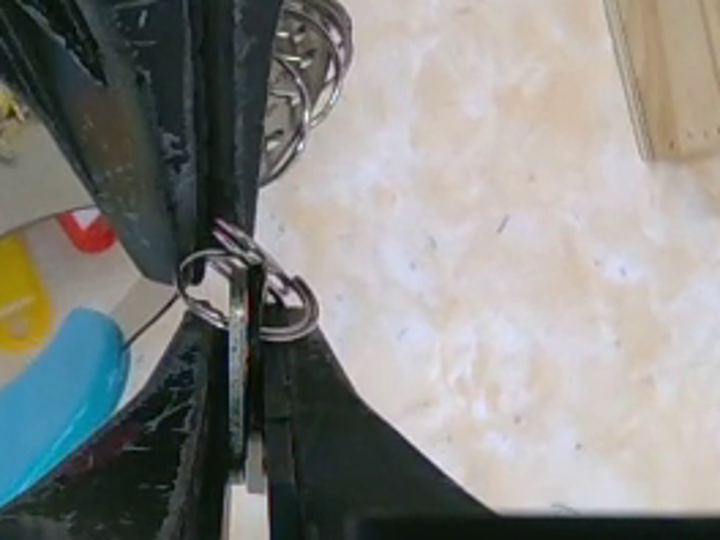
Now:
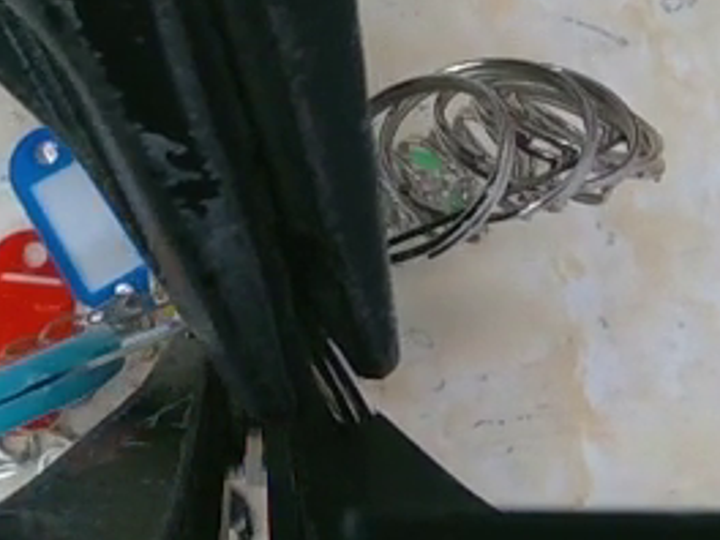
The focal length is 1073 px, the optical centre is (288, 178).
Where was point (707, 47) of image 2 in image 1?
[357, 66]
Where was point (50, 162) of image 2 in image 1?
out of view
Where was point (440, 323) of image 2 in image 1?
[139, 303]
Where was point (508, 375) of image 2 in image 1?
hidden
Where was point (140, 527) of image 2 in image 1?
on the gripper
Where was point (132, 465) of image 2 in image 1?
on the gripper
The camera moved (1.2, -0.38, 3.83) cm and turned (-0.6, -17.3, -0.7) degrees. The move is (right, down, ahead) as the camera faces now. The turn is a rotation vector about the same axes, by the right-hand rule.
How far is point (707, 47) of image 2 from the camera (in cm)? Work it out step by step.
In image 1: (357, 66)
Lens distortion: small
Corrected for the turn = (357, 66) rotated by (0.6, 17.3, 0.7) degrees = (701, 49)
Shift in x = 701 - 707 = -6 px, too small to triangulate
Depth ≈ 29.2 cm
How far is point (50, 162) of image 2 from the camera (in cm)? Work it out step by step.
In image 1: out of view, so can't triangulate
Depth ≈ 24.4 cm
